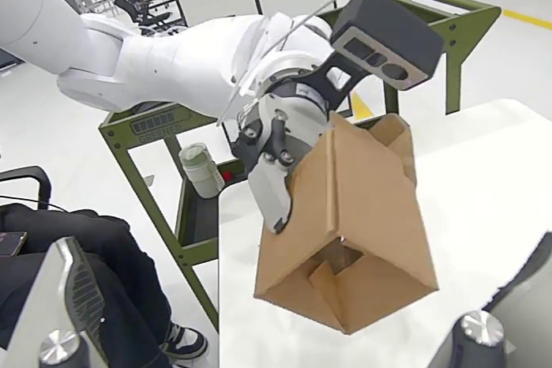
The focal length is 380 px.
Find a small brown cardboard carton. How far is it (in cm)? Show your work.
Location: (339, 283)
Opposite edges: (319, 139), (353, 332)
Apparent span = √((353 − 319)² + (332 − 139)²) = 196 px
True span ≈ 12.3 cm
Depth = focal length × true span / apparent span = 380 × 12.3 / 196 = 23.8 cm
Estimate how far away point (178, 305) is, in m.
1.306
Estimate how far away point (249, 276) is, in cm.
56.4
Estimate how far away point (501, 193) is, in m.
0.531
